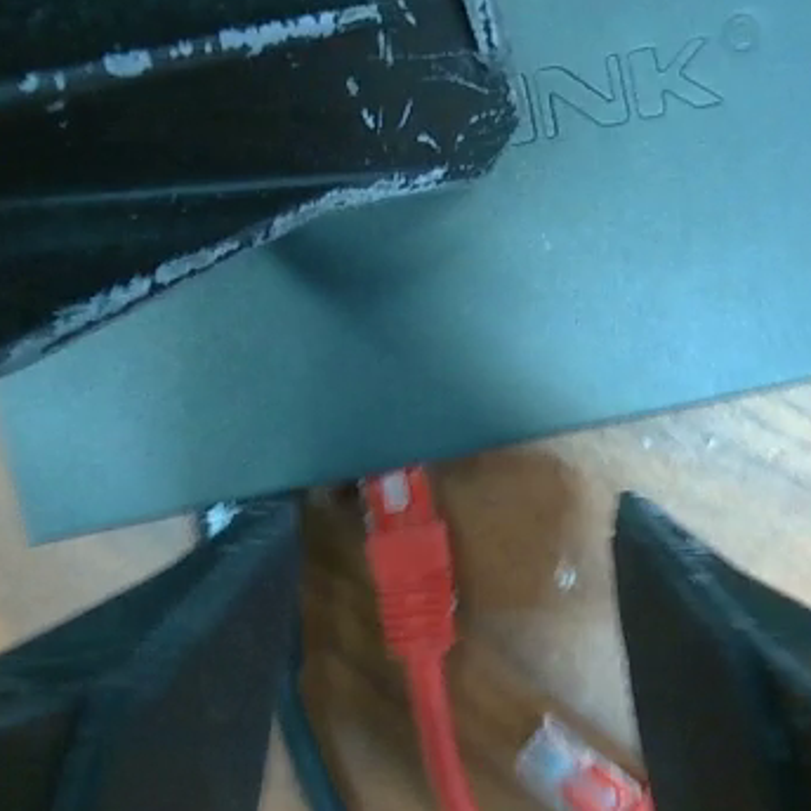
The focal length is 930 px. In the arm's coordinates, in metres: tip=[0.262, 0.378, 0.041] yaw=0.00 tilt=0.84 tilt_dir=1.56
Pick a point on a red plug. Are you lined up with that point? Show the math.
Red plug: at (416, 536)
Where the gripper would land, going straight down: (451, 513)
Error right in the image: about -0.005 m
Error up in the image: about -0.003 m
Image right, in the arm's axes = (cos(yaw), sin(yaw)) = (cos(0.00), sin(0.00)) = (1.000, 0.000)
Image up, in the arm's axes = (-sin(yaw), cos(yaw)) = (0.000, 1.000)
Move = error right * image right + error up * image up = -0.005 * (1.000, 0.000) + (-0.003) * (0.000, 1.000) = (-0.005, -0.003) m
Target = tip + move = (0.262, 0.378) + (-0.005, -0.003) = (0.257, 0.375) m
Distance to move = sqrt((-0.005)^2 + (-0.003)^2) = 0.006 m
Lined up (within 0.02 m)? 0.006 < 0.02, so yes
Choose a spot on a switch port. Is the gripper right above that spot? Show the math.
Switch port: at (371, 463)
Where the gripper would land, going straight down: (451, 513)
Error right in the image: about -0.012 m
Error up in the image: about 0.009 m
Image right, in the arm's axes = (cos(yaw), sin(yaw)) = (cos(0.00), sin(0.00)) = (1.000, 0.000)
Image up, in the arm's axes = (-sin(yaw), cos(yaw)) = (0.000, 1.000)
Move = error right * image right + error up * image up = -0.012 * (1.000, 0.000) + 0.009 * (0.000, 1.000) = (-0.012, 0.009) m
Target = tip + move = (0.262, 0.378) + (-0.012, 0.009) = (0.250, 0.387) m
Distance to move = sqrt((-0.012)^2 + 0.009^2) = 0.015 m
Lined up (within 0.02 m)? 0.015 < 0.02, so yes
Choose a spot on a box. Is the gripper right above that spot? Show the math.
Box: at (675, 180)
Where the gripper would land, going straight down: (451, 513)
Error right in the image: about 0.034 m
Error up in the image: about 0.052 m
Image right, in the arm's axes = (cos(yaw), sin(yaw)) = (cos(0.00), sin(0.00)) = (1.000, 0.000)
Image up, in the arm's axes = (-sin(yaw), cos(yaw)) = (0.000, 1.000)
Move = error right * image right + error up * image up = 0.034 * (1.000, 0.000) + 0.052 * (0.000, 1.000) = (0.034, 0.052) m
Target = tip + move = (0.262, 0.378) + (0.034, 0.052) = (0.296, 0.430) m
Distance to move = sqrt(0.034^2 + 0.052^2) = 0.062 m
Lined up (within 0.02 m)? 0.062 >= 0.02, so no
